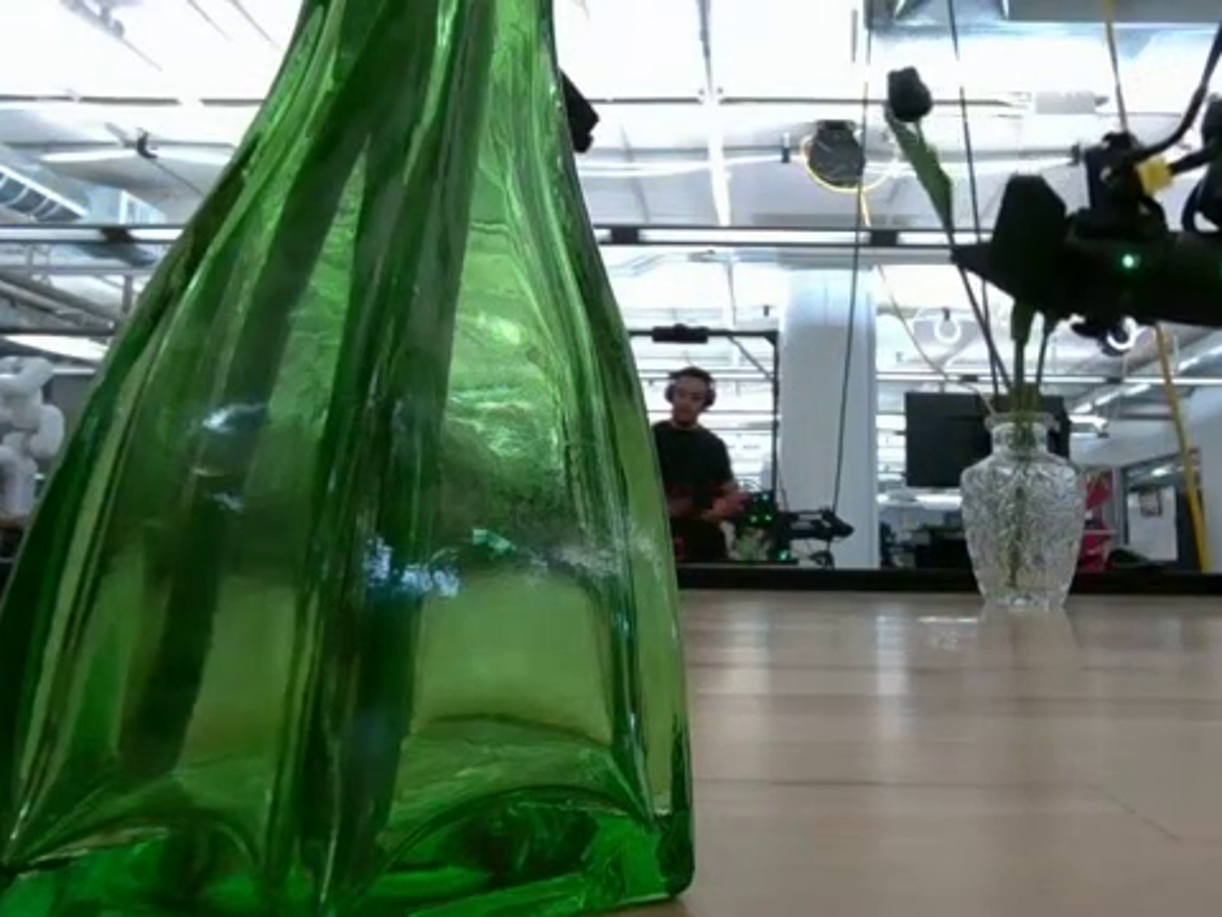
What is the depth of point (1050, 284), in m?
0.553
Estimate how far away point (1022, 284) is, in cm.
51.4
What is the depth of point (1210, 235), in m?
0.495
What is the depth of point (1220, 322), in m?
0.493
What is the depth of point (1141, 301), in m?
0.516
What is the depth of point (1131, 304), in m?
0.514
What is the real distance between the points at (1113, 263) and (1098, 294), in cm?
2.1
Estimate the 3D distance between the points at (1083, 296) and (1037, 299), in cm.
4.9
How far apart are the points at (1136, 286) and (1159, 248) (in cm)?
2.5
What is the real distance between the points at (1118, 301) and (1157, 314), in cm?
2.4
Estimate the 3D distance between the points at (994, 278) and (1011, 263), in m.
0.020
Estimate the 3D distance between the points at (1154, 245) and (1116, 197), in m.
0.041
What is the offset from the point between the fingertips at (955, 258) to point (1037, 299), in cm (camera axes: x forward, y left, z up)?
-3.7, -4.8, -3.8
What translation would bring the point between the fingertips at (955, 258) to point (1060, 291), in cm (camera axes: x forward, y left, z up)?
-8.0, -4.7, -4.1
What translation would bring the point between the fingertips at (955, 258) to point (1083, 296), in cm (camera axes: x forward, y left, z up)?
-8.4, -6.0, -4.5
